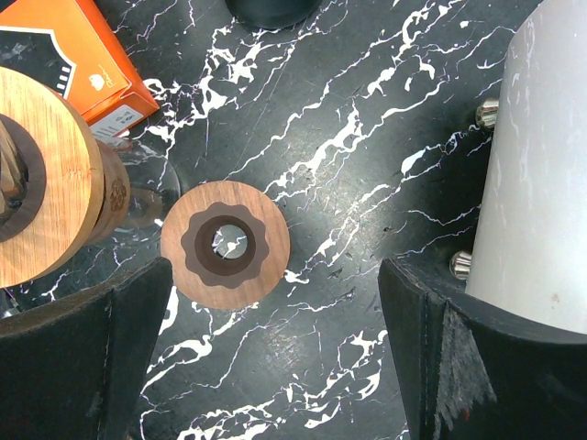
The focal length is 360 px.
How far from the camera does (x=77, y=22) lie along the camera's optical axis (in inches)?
9.55

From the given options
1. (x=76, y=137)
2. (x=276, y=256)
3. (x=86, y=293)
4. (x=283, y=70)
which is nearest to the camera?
(x=86, y=293)

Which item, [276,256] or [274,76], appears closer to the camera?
[276,256]

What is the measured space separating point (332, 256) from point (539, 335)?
23.9cm

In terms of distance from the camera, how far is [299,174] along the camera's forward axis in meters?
0.303

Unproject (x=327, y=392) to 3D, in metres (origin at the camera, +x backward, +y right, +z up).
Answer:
(-0.311, 0.029, -0.147)

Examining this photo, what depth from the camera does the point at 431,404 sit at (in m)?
0.097

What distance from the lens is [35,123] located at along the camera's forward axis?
0.158 m

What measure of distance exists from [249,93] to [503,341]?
278 millimetres

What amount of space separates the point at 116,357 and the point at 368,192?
241 millimetres

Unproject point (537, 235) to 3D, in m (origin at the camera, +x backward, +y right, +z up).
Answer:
(-0.161, 0.109, -0.005)

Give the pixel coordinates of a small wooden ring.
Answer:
(225, 243)

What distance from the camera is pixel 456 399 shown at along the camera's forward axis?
83 millimetres

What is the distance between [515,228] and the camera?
0.177m

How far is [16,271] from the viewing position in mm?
161

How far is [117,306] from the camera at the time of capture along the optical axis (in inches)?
3.92

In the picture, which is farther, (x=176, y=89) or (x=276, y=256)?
(x=176, y=89)

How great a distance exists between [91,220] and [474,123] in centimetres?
29.2
